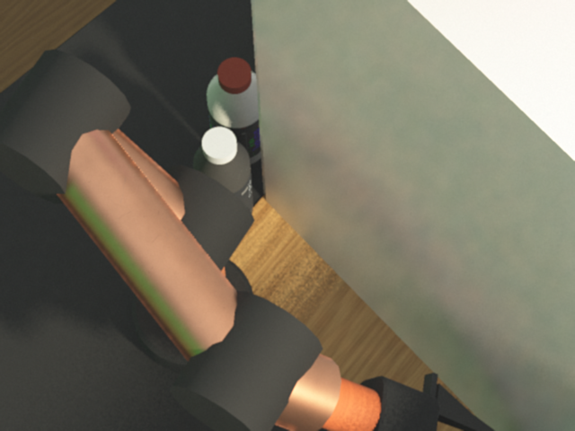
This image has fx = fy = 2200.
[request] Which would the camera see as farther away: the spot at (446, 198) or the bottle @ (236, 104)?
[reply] The bottle @ (236, 104)
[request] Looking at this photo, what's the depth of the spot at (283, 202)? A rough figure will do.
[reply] 2.0m
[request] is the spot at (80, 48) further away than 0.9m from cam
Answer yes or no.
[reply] Yes
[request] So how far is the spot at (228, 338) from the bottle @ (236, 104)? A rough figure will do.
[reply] 0.3m
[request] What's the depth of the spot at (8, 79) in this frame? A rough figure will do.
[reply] 3.1m
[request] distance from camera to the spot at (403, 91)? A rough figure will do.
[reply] 1.5m
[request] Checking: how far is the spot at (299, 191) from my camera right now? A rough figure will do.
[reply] 1.9m
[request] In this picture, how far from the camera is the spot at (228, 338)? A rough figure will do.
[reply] 1.7m
